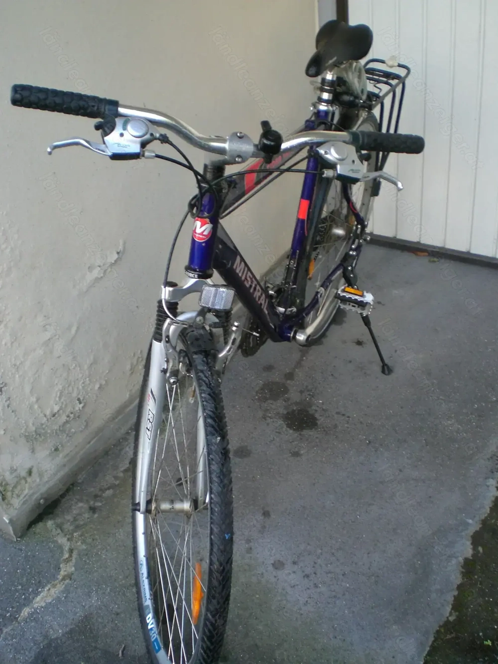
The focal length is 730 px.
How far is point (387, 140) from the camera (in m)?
1.175
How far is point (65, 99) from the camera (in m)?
0.945
